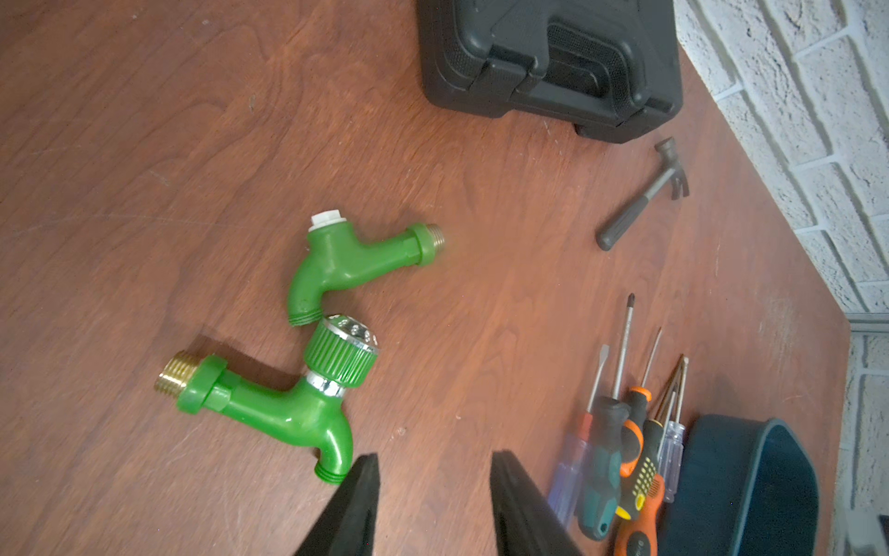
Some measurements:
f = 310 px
What is the distance that the fingertips are from the green tap seen at x=344, y=263? -> 121 millimetres in a straight line.
Distance, please: fingertips to the hammer seen at x=618, y=224. -> Estimated at 302 millimetres.
gripper pushed 400 millimetres where it points... still short of the black tool case seen at x=575, y=60? -> No
In the wrist cam, what up/down offset separates the end effector's pointing axis from the black tool case seen at x=575, y=60? -> Go 123 millimetres up.
how far is the black tool case seen at x=575, y=60 off the gripper centerline, left or right? -> Approximately 109 millimetres right.
